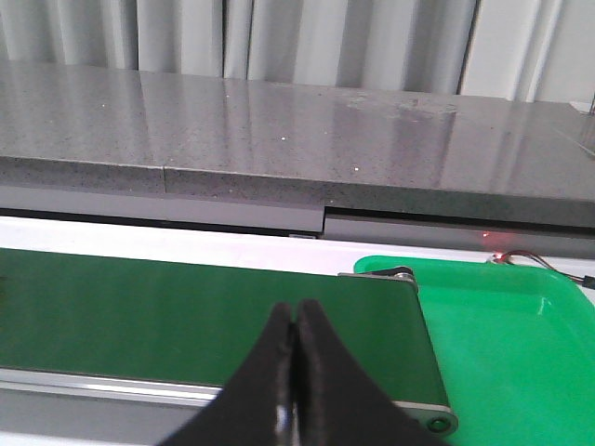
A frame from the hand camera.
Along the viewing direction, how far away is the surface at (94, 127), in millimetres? About 741 mm
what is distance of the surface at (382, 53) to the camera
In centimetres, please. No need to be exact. About 112 cm
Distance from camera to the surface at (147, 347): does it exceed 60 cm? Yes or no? No
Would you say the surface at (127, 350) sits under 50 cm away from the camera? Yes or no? Yes
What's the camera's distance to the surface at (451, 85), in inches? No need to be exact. About 45 in
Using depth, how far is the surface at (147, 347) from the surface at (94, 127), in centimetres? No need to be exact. About 50 cm
